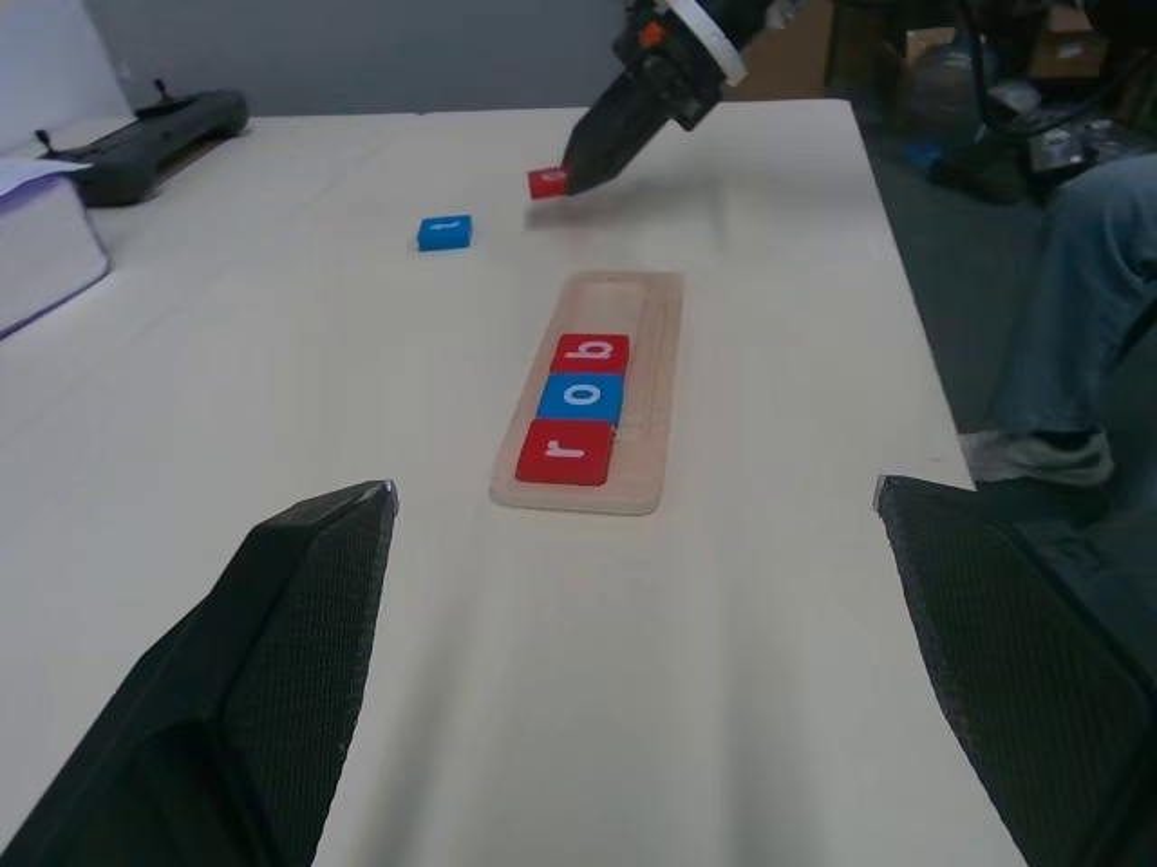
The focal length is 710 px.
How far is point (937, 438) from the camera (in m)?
0.267
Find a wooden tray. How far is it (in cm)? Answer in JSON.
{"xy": [617, 302], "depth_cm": 36.0}
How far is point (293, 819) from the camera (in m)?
0.068
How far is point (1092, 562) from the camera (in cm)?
7.0
